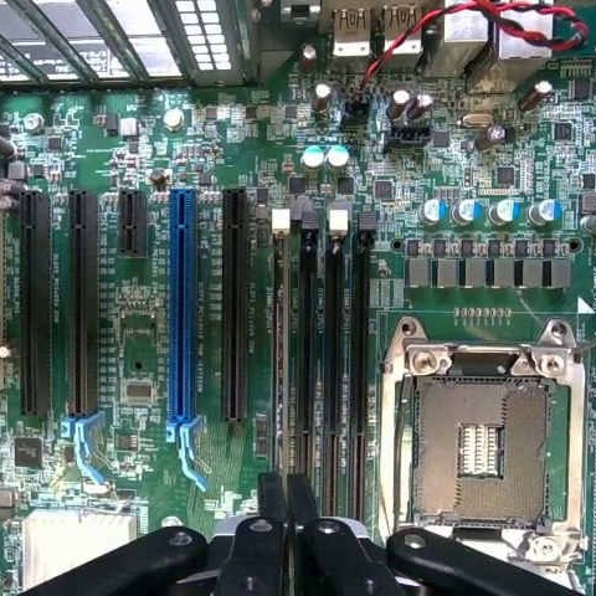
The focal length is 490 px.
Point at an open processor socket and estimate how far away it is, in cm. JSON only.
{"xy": [477, 440], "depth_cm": 18.8}
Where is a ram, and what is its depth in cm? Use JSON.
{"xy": [278, 348], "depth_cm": 19.1}
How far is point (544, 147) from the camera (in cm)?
18.5
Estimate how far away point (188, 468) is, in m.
0.184
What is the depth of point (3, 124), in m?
0.202
